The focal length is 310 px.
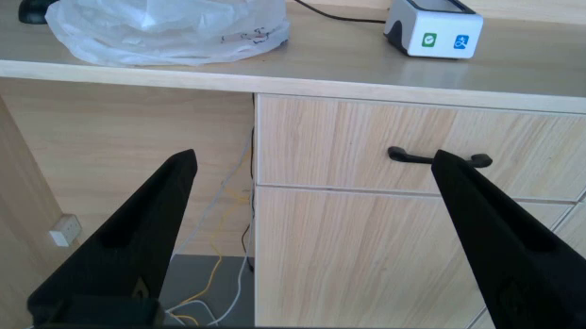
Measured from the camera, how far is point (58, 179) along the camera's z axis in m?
0.978

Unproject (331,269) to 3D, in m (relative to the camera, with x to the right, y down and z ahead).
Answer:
(0.067, 0.175, 0.505)

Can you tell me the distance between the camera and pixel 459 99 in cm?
32.0

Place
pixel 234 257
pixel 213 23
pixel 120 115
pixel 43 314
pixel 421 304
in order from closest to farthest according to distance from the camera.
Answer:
1. pixel 43 314
2. pixel 213 23
3. pixel 421 304
4. pixel 120 115
5. pixel 234 257

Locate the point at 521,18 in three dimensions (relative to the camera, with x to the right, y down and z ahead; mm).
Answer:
(519, -332, 686)

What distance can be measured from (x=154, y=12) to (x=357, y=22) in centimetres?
37.9

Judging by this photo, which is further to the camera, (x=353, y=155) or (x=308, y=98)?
(x=353, y=155)

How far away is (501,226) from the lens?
8.7 cm

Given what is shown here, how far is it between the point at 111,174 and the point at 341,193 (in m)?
0.835

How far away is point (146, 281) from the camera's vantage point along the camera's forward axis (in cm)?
8.4

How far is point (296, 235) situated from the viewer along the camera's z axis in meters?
0.458

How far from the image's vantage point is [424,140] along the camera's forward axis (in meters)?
0.358

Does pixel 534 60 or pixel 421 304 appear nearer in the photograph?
pixel 534 60

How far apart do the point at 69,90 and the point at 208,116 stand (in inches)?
14.16

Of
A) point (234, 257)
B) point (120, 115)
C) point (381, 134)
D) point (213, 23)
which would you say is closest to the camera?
point (213, 23)

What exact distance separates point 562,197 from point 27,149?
1242 millimetres

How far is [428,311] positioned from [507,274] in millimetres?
602

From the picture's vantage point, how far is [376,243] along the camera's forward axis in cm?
47.2

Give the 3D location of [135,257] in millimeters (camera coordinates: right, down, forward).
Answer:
(-41, 24, 79)

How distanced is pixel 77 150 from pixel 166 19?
81.8 cm

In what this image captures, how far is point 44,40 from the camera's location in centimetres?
35.3

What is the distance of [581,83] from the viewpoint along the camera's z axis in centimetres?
36.5

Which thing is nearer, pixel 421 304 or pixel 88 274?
pixel 88 274
